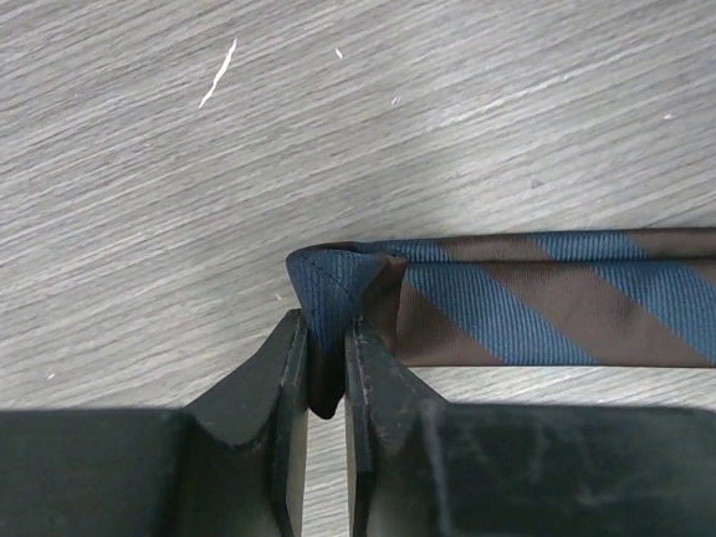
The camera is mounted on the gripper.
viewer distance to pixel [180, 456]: 3.9cm
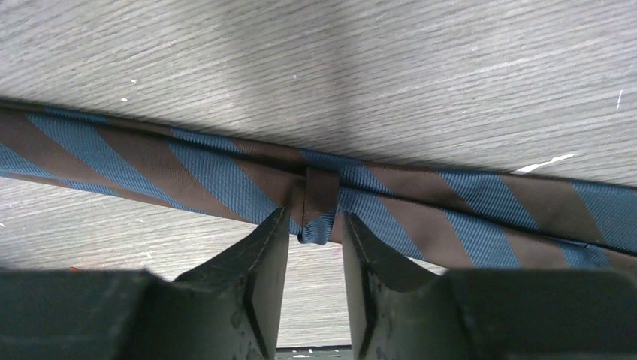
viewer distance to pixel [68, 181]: 16.5cm
